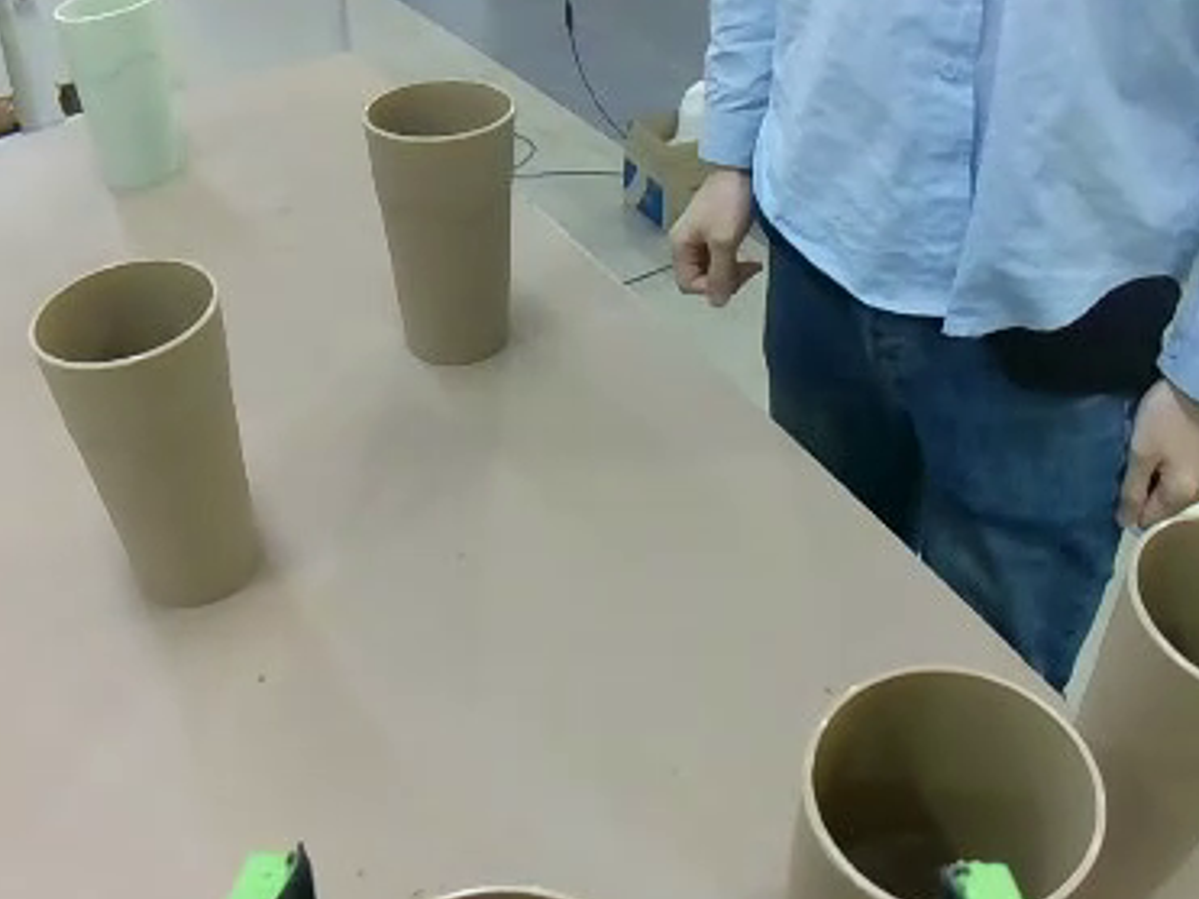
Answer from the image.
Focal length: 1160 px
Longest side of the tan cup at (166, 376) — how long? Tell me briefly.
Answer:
Probably 0.173 m.
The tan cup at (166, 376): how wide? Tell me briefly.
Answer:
Something like 0.074 m.
